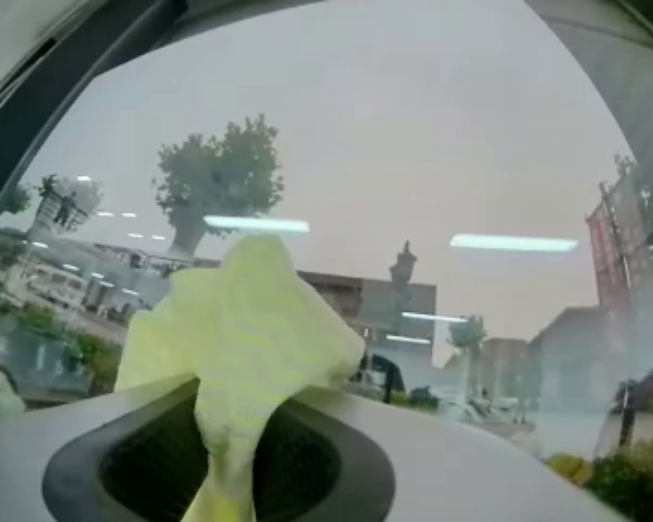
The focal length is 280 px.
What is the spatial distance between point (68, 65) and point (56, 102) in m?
0.126

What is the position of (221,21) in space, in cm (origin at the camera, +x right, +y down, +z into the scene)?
(-31.4, -86.4, 73.0)

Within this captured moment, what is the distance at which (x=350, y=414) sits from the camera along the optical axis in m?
0.076

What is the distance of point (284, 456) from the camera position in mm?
71

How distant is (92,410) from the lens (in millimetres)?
55

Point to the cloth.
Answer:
(238,326)

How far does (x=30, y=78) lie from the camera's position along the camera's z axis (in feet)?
1.060

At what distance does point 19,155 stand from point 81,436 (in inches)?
30.12

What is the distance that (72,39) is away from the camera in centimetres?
40.4

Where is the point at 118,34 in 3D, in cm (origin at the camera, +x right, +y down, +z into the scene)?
(-61.7, -75.0, 54.5)

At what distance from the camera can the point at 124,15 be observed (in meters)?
0.543

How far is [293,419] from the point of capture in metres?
0.070

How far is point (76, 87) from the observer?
45.9 cm
